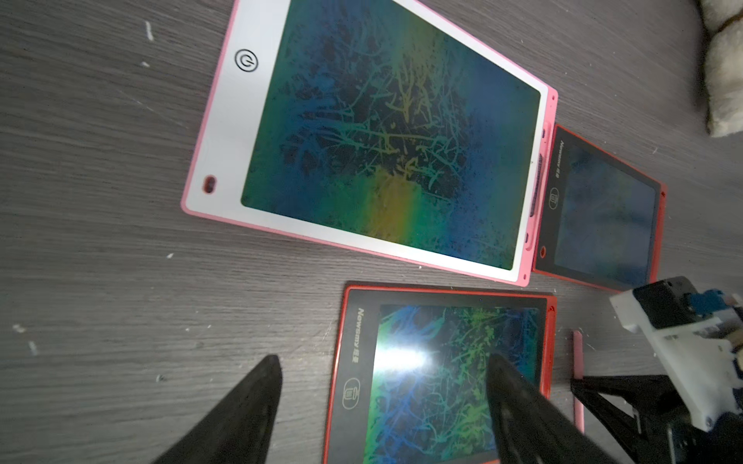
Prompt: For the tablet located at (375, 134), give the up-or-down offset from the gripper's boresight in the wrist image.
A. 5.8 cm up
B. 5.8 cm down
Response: A. 5.8 cm up

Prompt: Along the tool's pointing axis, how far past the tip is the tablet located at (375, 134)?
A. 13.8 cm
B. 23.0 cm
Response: A. 13.8 cm

